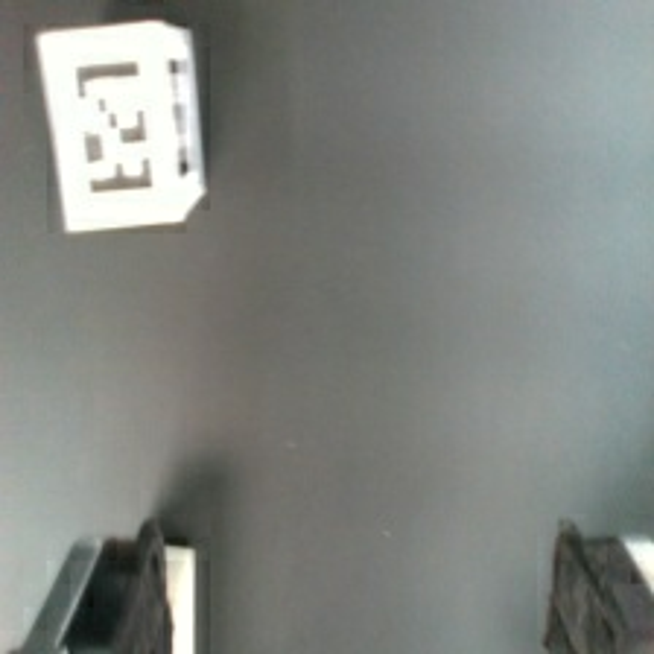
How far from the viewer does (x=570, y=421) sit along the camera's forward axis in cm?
18.2

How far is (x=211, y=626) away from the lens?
19.2 cm

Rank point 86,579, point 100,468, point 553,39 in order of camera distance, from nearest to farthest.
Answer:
point 86,579, point 553,39, point 100,468

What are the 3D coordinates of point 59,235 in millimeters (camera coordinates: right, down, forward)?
(-95, -17, 162)

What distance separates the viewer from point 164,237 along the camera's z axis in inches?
6.46

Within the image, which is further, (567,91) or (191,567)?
(191,567)

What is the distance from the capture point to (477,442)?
0.182 meters

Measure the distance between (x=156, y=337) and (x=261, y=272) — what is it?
0.135 ft

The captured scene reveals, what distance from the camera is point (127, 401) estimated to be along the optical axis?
0.570ft

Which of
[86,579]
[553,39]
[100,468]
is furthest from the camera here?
[100,468]

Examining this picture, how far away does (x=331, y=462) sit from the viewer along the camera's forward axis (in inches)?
7.14

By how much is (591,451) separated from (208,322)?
15.2 centimetres

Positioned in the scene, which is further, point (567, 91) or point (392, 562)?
point (392, 562)

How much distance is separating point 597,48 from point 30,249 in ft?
0.659

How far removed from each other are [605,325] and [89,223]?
0.179 meters

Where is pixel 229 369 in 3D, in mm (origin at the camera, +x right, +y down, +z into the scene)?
(-39, 10, 173)

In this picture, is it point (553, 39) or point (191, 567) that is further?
point (191, 567)

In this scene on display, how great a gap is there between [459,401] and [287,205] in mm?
78

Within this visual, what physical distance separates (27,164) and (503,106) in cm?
16.4

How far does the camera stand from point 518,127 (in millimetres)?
162

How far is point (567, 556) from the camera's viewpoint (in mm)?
76

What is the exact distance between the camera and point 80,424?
17.5 centimetres

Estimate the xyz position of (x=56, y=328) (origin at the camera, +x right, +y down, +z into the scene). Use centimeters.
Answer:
(-10.0, 0.1, 16.8)
